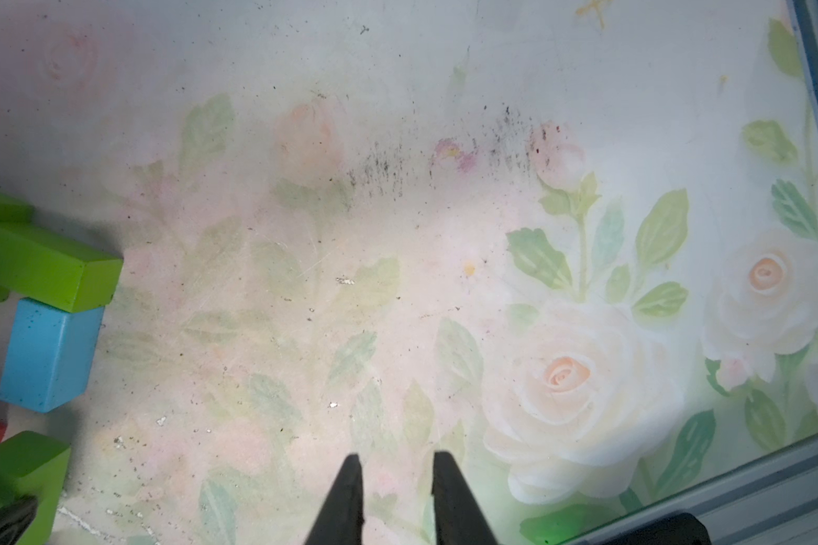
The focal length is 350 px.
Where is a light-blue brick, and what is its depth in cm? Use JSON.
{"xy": [52, 341], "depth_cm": 20.4}
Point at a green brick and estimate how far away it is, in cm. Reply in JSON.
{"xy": [24, 258], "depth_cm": 19.9}
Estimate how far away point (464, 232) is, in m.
0.235
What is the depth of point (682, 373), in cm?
24.8
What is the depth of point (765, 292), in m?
0.246
